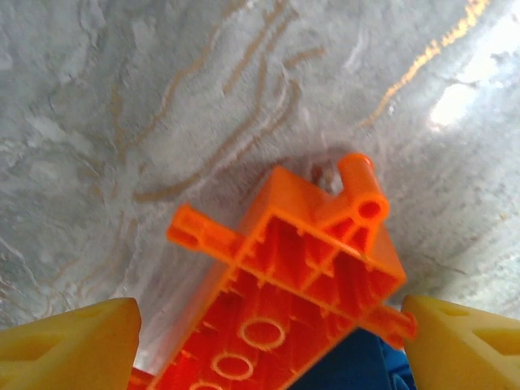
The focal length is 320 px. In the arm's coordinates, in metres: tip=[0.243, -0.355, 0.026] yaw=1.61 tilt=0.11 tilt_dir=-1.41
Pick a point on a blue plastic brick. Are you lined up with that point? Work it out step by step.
Blue plastic brick: pixel (347, 367)
Where the gripper would land: (268, 315)
Gap right in the image ≈ 0.023 m
Gap up in the image ≈ -0.015 m
Image right, in the arm's axes = (cos(yaw), sin(yaw)) = (cos(1.61), sin(1.61)) = (-0.039, 0.999)
Image up, in the arm's axes = (-sin(yaw), cos(yaw)) = (-0.999, -0.039)
Move = gap right × image right + gap up × image up = 0.023 × (-0.039, 0.999) + (-0.015) × (-0.999, -0.039) = (0.014, 0.024) m
New position = tip + move = (0.243, -0.355) + (0.014, 0.024) = (0.257, -0.331) m
Length of the move = √(0.014² + 0.024²) = 0.028 m
Lined up (within 0.02 m)? 0.028 ≥ 0.02, so no
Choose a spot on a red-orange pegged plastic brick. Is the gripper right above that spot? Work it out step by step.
Red-orange pegged plastic brick: pixel (284, 276)
Where the gripper would land: (268, 315)
Gap right in the image ≈ 0.005 m
Gap up in the image ≈ 0.029 m
Image right, in the arm's axes = (cos(yaw), sin(yaw)) = (cos(1.61), sin(1.61)) = (-0.039, 0.999)
Image up, in the arm's axes = (-sin(yaw), cos(yaw)) = (-0.999, -0.039)
Move = gap right × image right + gap up × image up = 0.005 × (-0.039, 0.999) + 0.029 × (-0.999, -0.039) = (-0.029, 0.004) m
New position = tip + move = (0.243, -0.355) + (-0.029, 0.004) = (0.214, -0.351) m
Length of the move = √((-0.029)² + 0.004²) = 0.029 m
Lined up (within 0.02 m)? 0.029 ≥ 0.02, so no
